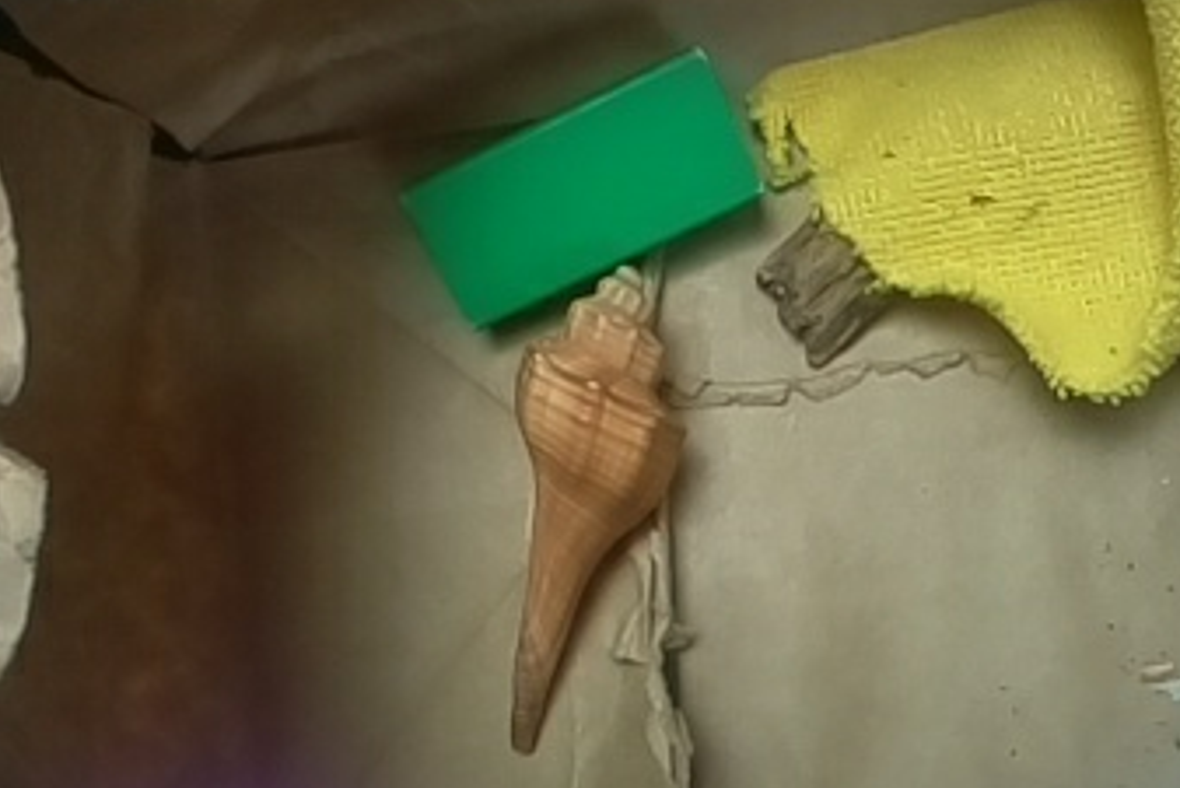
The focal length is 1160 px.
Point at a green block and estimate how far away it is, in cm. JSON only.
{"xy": [582, 183], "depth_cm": 20.9}
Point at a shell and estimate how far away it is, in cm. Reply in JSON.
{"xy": [597, 492], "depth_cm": 19.5}
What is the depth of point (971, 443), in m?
0.224
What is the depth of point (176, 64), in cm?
19.4
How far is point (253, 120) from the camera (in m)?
0.223
